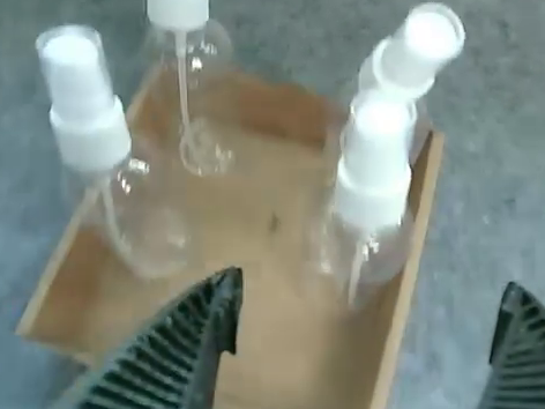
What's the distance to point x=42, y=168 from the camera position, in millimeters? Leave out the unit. 296
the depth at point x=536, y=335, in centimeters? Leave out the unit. 10.1
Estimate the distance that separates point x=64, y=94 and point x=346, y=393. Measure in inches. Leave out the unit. 7.1
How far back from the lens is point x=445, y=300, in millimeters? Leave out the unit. 264
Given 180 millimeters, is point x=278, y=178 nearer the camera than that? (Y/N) N
